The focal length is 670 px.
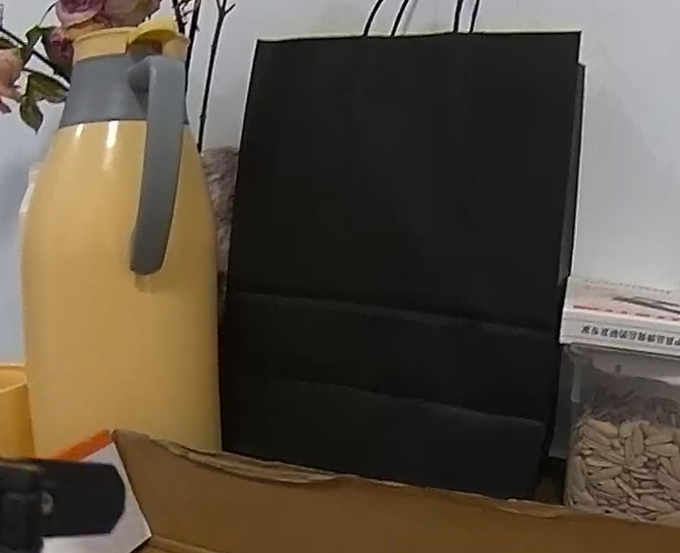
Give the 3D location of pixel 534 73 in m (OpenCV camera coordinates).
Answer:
(0.118, -0.136, 0.409)

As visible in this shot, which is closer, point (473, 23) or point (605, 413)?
point (605, 413)

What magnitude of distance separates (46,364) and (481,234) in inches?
11.62

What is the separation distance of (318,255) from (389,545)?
0.783ft

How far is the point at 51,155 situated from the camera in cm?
41.0

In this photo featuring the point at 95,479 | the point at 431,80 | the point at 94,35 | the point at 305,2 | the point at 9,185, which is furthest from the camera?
the point at 9,185

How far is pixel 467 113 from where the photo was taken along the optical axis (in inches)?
17.16

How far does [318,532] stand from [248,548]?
0.156 ft

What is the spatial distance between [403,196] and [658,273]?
218 millimetres

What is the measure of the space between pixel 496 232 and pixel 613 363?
114 mm

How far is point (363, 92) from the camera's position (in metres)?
0.474

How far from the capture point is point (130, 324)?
391 mm

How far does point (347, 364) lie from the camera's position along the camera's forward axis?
482mm

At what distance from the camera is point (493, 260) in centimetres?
43.2

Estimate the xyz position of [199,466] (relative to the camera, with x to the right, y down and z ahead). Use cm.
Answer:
(-7.7, 9.8, 34.3)

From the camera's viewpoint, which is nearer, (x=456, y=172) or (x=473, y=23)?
(x=456, y=172)

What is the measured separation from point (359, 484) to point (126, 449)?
5.63 inches

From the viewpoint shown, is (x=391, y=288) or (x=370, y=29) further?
(x=370, y=29)

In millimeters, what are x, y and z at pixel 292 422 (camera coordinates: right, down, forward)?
(-37, 110, 502)

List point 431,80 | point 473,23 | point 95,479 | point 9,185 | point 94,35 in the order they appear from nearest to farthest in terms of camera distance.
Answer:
1. point 95,479
2. point 94,35
3. point 431,80
4. point 473,23
5. point 9,185

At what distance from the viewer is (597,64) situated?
0.501 m

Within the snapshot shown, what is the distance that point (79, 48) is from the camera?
1.332 feet

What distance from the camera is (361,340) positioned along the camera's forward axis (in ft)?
1.564
